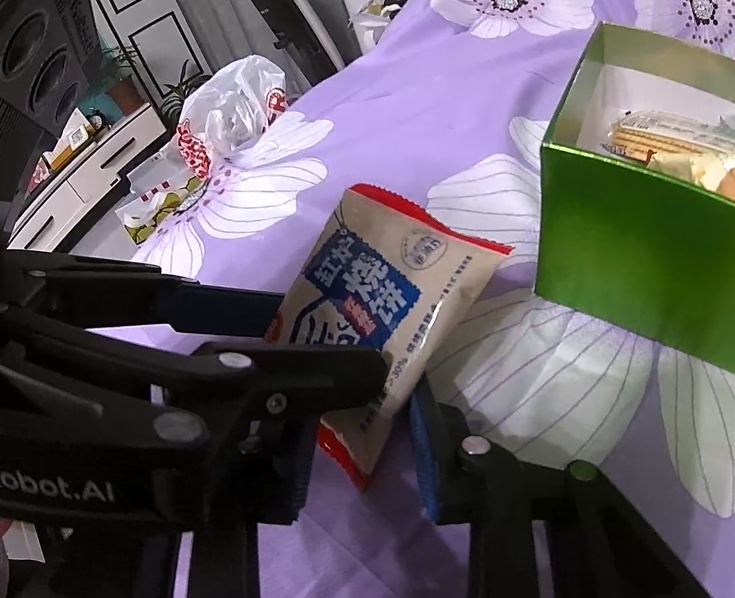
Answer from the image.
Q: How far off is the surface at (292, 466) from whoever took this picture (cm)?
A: Roughly 7.1 centimeters.
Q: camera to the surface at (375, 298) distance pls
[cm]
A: The surface at (375, 298) sits about 11.1 centimeters away.
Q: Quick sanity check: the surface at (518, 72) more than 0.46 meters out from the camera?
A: no
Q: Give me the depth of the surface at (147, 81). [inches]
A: About 59.9 inches from the camera.
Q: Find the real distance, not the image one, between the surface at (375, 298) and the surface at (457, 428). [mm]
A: That's roughly 46 millimeters.
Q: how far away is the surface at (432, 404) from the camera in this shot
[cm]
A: It's 9.3 centimeters away.
